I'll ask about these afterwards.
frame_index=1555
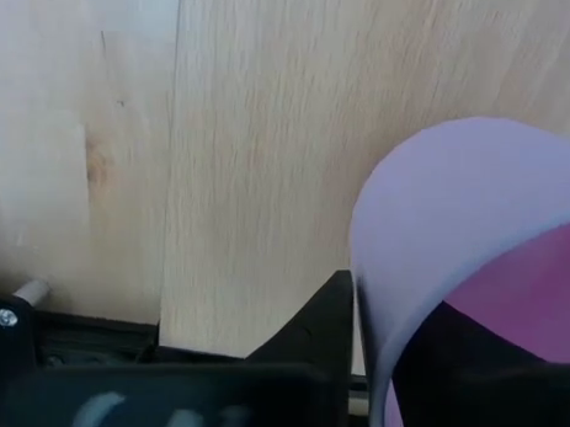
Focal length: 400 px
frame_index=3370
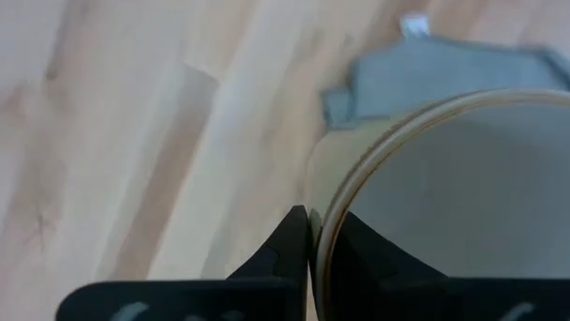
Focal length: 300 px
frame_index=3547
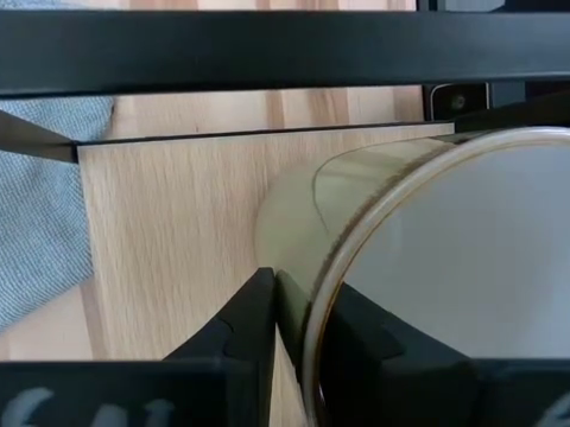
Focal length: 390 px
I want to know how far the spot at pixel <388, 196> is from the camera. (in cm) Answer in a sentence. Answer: The picture puts the spot at pixel <388, 196> at a depth of 7.7 centimetres.
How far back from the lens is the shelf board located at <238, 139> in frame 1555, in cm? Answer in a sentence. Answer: In camera coordinates, the shelf board located at <238, 139> in frame 1555 has a depth of 15.3 centimetres.
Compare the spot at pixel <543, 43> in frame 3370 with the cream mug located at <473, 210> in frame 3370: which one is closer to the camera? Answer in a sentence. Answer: When the spot at pixel <543, 43> in frame 3370 and the cream mug located at <473, 210> in frame 3370 are compared by distance to the camera, the closer is the cream mug located at <473, 210> in frame 3370.
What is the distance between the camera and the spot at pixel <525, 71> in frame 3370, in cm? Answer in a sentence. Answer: Seen from the camera, the spot at pixel <525, 71> in frame 3370 lies at a depth of 26.1 centimetres.
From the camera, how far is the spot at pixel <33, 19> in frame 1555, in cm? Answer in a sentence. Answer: From the lens, the spot at pixel <33, 19> in frame 1555 is about 18.2 centimetres away.
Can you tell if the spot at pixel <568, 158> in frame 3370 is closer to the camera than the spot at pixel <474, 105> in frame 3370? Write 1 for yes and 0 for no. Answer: 0
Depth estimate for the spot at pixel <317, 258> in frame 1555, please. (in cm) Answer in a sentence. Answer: The spot at pixel <317, 258> in frame 1555 appears at a camera distance of 16.9 centimetres.
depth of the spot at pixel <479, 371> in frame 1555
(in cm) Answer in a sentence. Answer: The camera sees the spot at pixel <479, 371> in frame 1555 at a depth of 5.3 centimetres.
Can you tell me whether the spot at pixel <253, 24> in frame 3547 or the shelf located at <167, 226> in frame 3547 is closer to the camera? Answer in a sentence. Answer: Between the spot at pixel <253, 24> in frame 3547 and the shelf located at <167, 226> in frame 3547, the one that comes first in depth is the spot at pixel <253, 24> in frame 3547.
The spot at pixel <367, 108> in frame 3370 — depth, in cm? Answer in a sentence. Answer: Seen from the camera, the spot at pixel <367, 108> in frame 3370 lies at a depth of 25.6 centimetres.
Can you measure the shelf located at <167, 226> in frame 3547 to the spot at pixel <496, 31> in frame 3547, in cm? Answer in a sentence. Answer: From the shelf located at <167, 226> in frame 3547 to the spot at pixel <496, 31> in frame 3547 it is 15.5 centimetres.
